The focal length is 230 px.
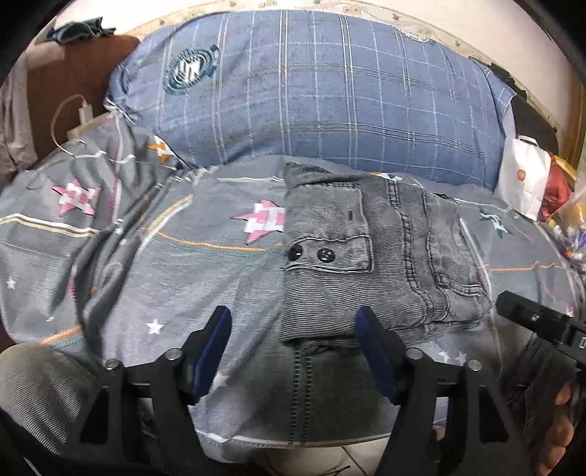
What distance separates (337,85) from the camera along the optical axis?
0.415 meters

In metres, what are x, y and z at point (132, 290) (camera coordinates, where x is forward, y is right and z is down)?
(0.200, -0.175, 0.043)

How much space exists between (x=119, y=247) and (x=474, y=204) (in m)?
0.658

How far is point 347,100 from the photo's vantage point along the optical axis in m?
0.429

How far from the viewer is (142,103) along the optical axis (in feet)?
1.320

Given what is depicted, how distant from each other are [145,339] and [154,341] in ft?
0.033

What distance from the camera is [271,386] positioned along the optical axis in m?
0.157

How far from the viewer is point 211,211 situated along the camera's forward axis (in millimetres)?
310

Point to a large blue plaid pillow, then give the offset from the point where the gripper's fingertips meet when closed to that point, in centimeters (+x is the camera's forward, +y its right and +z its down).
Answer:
[311, 95], offset (29.6, 4.6, -39.3)

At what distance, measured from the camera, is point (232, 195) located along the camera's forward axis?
0.341 m

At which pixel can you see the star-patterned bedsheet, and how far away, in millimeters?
[154, 256], 236 millimeters

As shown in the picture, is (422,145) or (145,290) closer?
(145,290)

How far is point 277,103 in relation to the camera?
1.425 ft

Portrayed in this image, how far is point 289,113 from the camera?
0.445m

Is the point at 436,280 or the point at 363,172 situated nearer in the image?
the point at 436,280

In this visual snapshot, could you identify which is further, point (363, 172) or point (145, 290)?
point (363, 172)

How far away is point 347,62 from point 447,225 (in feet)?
1.516

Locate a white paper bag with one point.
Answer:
[523,175]

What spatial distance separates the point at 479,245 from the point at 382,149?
33.5 centimetres

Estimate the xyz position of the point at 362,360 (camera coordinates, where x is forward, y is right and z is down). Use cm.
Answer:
(16.9, 6.0, 9.3)
